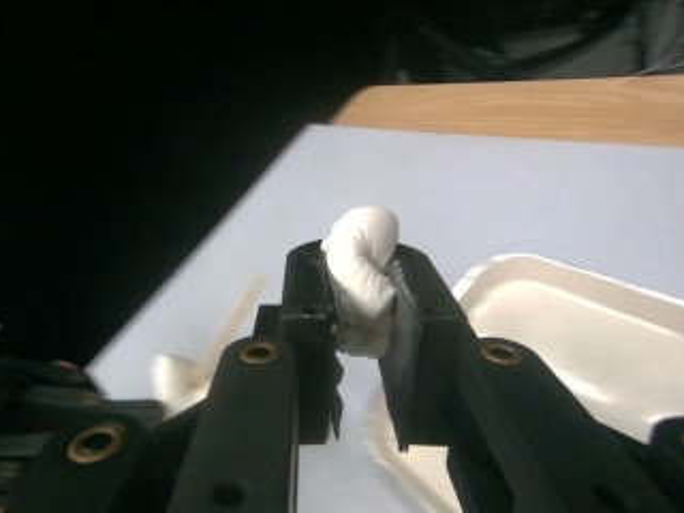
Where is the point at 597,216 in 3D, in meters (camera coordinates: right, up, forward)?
(0.161, 0.025, 0.305)

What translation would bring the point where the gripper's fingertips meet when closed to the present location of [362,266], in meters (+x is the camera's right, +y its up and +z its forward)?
(0.004, 0.004, -0.016)

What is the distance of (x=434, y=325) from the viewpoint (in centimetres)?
7.7

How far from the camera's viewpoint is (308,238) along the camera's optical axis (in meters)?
0.437

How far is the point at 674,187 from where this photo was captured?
0.292 m

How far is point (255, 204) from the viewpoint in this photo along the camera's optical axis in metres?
0.527

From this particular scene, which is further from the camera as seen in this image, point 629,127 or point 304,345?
point 629,127

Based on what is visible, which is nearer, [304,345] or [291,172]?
[304,345]

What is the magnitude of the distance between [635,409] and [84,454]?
24.6cm

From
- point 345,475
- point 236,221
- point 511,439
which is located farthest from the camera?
point 236,221

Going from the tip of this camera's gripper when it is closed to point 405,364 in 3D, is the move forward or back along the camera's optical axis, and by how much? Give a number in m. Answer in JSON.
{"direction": "back", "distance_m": 0.029}

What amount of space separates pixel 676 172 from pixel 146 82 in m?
0.705

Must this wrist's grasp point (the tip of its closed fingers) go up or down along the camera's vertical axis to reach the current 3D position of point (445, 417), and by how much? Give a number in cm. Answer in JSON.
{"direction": "down", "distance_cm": 2.1}

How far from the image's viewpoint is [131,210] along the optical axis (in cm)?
75.5

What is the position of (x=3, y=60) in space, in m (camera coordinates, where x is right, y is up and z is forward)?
(-0.484, 0.280, 0.623)

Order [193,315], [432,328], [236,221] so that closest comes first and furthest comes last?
[432,328], [193,315], [236,221]

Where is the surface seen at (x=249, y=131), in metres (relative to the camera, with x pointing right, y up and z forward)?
(-0.168, 0.225, 0.825)

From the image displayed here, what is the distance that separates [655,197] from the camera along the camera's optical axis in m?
0.294

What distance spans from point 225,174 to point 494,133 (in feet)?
1.703

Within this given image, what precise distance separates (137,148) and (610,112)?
0.655 meters

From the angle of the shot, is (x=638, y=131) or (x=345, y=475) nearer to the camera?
(x=345, y=475)

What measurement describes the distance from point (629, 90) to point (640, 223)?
0.525 feet

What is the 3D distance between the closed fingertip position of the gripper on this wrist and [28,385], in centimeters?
18.5

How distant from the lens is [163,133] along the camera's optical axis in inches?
29.62

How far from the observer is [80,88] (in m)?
0.677

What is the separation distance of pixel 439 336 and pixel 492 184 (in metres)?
0.313

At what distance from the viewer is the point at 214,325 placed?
1.389 ft
